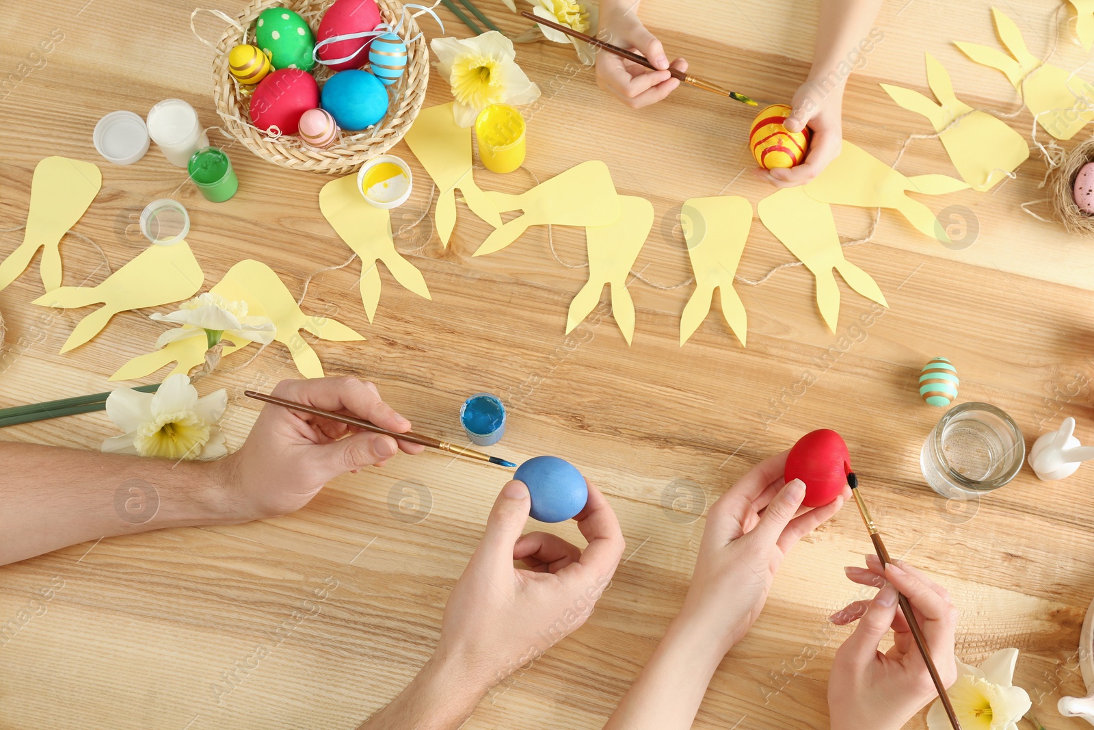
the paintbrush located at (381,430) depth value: 23.3 inches
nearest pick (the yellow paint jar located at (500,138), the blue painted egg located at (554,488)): The blue painted egg
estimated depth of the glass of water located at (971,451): 25.9 inches
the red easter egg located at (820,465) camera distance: 23.7 inches
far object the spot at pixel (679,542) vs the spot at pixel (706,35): The spot at pixel (706,35)
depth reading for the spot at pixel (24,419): 26.2 inches
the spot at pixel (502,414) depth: 25.3 inches
